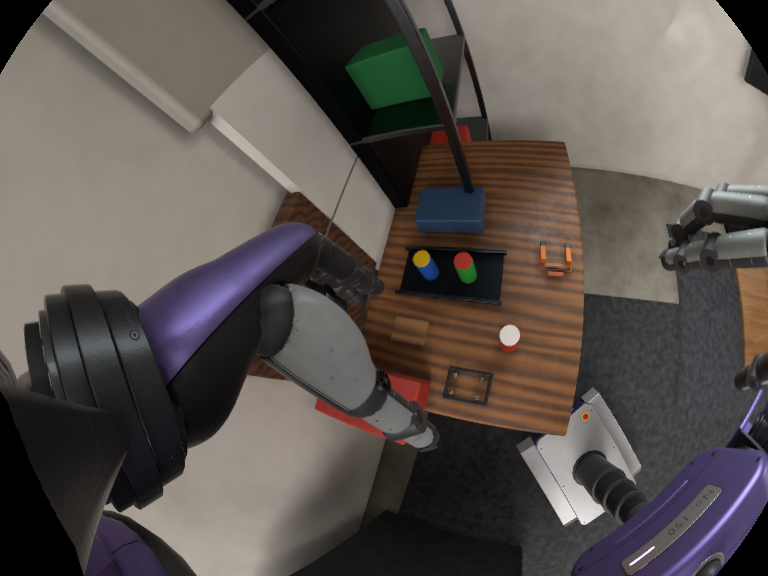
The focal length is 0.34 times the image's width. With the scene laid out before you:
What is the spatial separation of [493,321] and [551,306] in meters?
0.22

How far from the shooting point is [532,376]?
74.8 cm

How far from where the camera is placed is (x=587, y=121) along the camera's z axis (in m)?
1.24

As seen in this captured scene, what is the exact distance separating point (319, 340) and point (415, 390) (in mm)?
728

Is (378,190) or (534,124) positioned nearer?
(378,190)

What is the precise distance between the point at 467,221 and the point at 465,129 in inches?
29.35

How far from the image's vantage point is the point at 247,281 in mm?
110

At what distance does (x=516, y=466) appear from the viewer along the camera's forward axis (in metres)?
1.23

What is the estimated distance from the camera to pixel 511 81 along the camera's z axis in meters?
1.23

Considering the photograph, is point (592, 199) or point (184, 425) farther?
point (592, 199)

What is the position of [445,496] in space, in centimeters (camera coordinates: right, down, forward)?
(40.3, 136.5, 132.6)

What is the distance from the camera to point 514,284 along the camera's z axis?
882mm

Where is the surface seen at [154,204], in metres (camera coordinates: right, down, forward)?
(-0.532, -0.194, 0.430)

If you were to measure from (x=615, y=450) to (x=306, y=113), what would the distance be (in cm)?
200.9

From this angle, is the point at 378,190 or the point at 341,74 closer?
the point at 341,74

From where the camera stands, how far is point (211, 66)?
1.235 ft

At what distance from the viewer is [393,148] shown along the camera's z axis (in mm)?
1043

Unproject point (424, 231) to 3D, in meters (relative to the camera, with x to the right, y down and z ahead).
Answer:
(0.175, -0.244, 1.120)

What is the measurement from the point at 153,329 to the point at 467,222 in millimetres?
1015

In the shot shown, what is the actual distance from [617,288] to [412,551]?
207.4cm

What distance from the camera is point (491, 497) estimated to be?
120.5 cm

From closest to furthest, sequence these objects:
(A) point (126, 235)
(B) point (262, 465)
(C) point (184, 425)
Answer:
(C) point (184, 425)
(A) point (126, 235)
(B) point (262, 465)

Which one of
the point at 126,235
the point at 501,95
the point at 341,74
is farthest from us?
the point at 501,95
